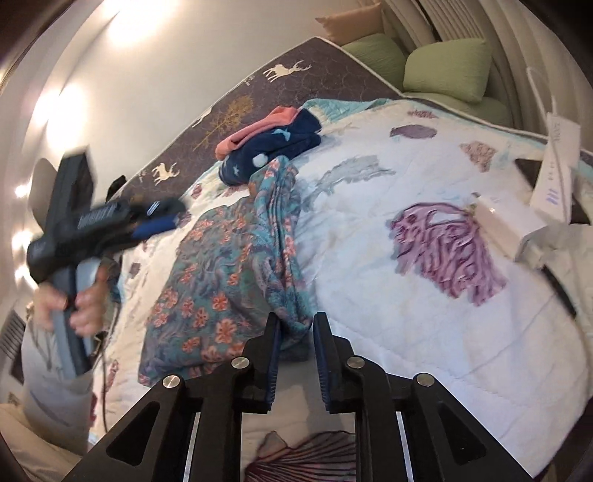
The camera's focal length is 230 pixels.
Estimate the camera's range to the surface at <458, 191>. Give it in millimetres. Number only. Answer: 185
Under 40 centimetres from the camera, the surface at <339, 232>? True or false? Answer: True
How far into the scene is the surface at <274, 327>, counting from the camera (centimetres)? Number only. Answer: 10.7
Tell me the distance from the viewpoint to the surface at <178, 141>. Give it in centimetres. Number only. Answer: 116.9
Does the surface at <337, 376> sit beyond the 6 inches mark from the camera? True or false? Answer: False
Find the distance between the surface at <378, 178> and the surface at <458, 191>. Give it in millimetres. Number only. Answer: 94
